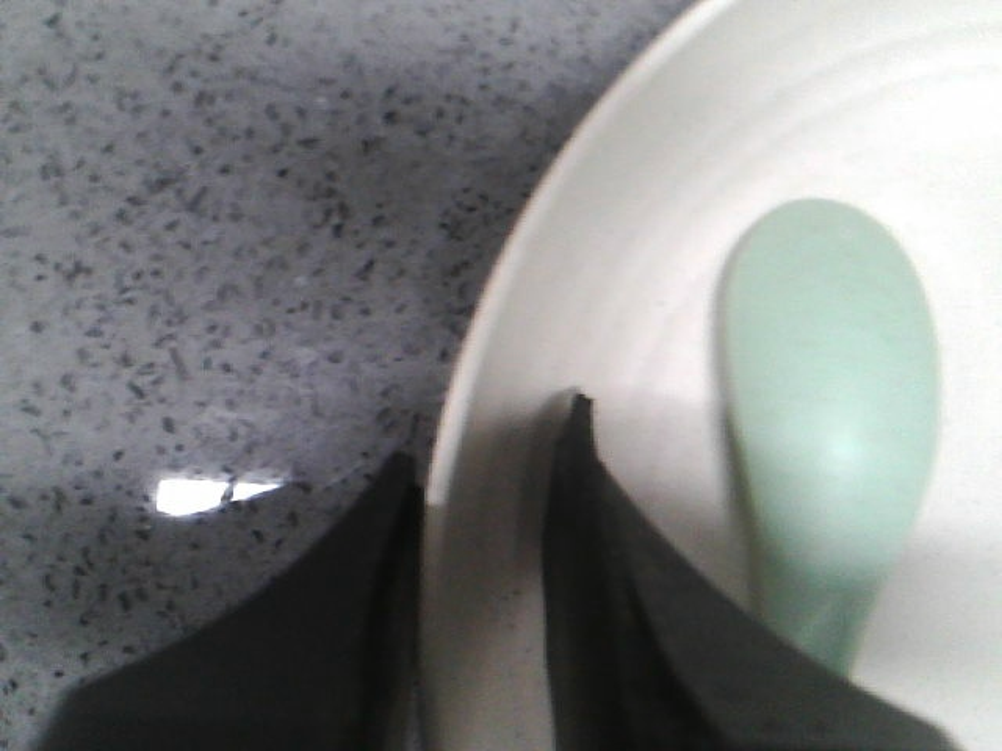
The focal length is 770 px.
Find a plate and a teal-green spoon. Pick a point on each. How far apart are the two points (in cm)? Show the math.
Plate: at (760, 105), depth ≈ 13.7 cm
Teal-green spoon: at (830, 337), depth ≈ 14.4 cm
Gap in the image plane ≈ 4.4 cm
Depth gap = 14.4 - 13.7 = 0.7 cm
Total distance = √(gap in the image plane² + depth gap²) = √(4.4² + 0.7²) = 4.5 cm
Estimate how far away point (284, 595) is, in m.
0.081
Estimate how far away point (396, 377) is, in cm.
13.3
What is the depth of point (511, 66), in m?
0.137
